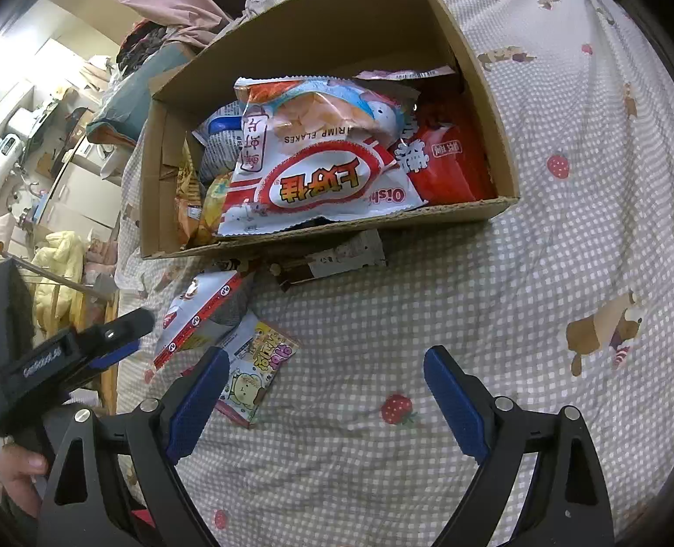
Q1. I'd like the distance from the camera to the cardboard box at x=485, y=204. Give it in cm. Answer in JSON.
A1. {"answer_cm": 9.8}

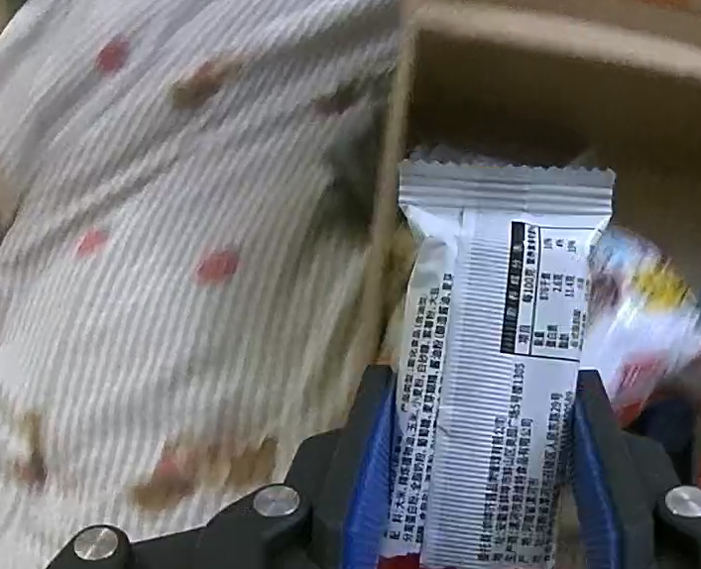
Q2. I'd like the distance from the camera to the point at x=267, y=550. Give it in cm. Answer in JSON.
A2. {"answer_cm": 7.6}

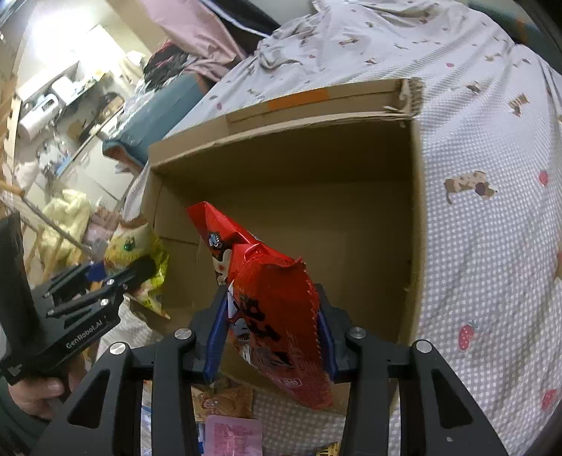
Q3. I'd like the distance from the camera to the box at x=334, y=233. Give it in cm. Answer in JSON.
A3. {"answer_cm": 22.4}

